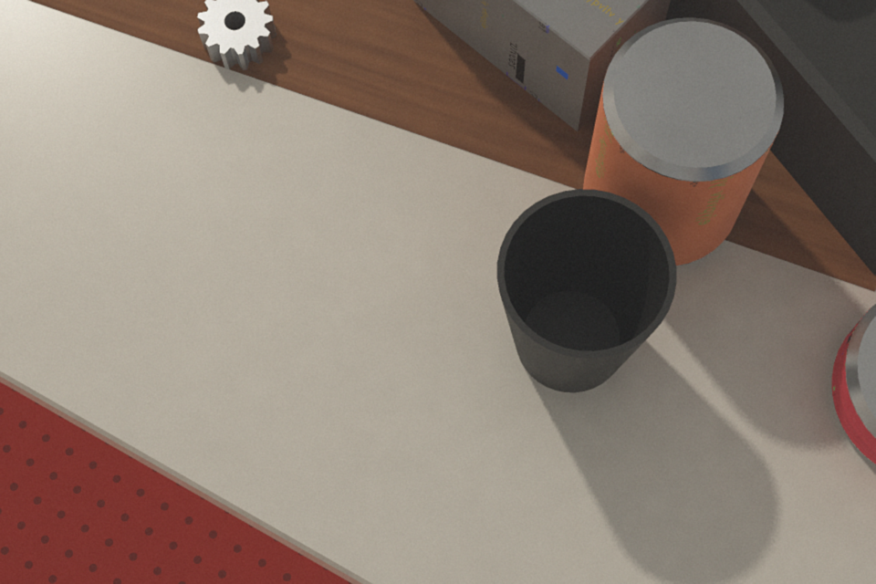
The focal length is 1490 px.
What's the camera's distance to the cup at pixel <583, 286>? Roughly is fine.
68 cm.

How far away does the can at pixel <686, 128> sit from the point where this was shot? Roughly is fine.
60 cm.

How far back is the gear at pixel <239, 40> relative to pixel <646, 141>, as seen by the camera? Roughly is fine.
12 cm.

Estimate depth: pixel <825, 455>. Roughly is fine.
67 cm.

Please tell me the depth of pixel <792, 78> as seen from the camera. Roughly is fine.
66 cm.

what is distance of pixel <484, 280> to the camera
Roughly is fine.
70 cm.

the depth at pixel <586, 184>? Roughly is fine.
69 cm.

